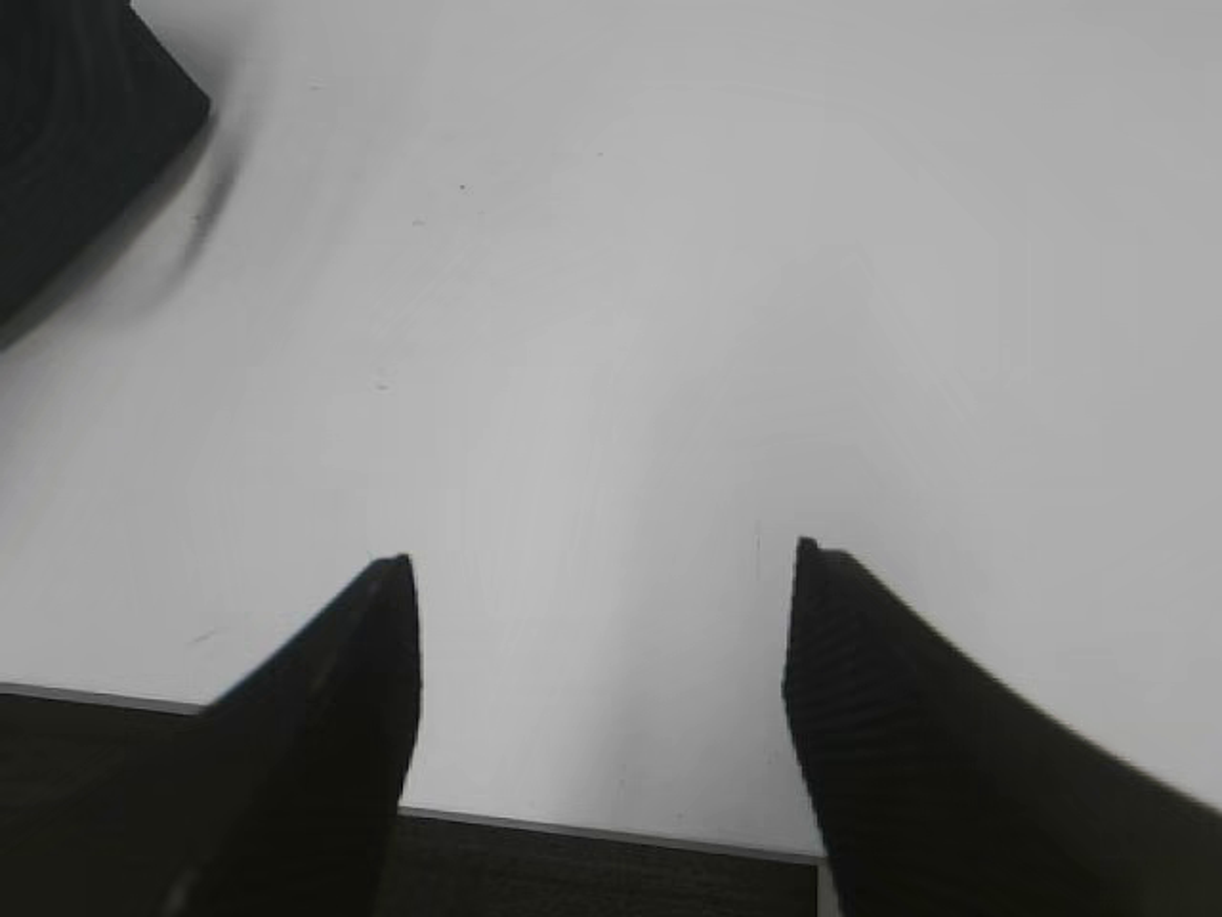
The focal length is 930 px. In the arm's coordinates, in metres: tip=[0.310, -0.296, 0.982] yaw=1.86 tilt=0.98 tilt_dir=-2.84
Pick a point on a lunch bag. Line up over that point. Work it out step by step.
Lunch bag: at (77, 136)
Spot straight below the gripper: (606, 853)
Error right in the image ≈ -0.220 m
Error up in the image ≈ 0.276 m
Image right, in the arm's axes = (cos(yaw), sin(yaw)) = (cos(1.86), sin(1.86)) = (-0.285, 0.958)
Image up, in the arm's axes = (-sin(yaw), cos(yaw)) = (-0.958, -0.285)
Move = error right × image right + error up × image up = -0.220 × (-0.285, 0.958) + 0.276 × (-0.958, -0.285) = (-0.202, -0.289) m
New position = tip + move = (0.310, -0.296) + (-0.202, -0.289) = (0.108, -0.585) m
Length of the move = √((-0.202)² + (-0.289)²) = 0.353 m
Lined up before moving (within 0.02 m)? 0.353 ≥ 0.02, so no
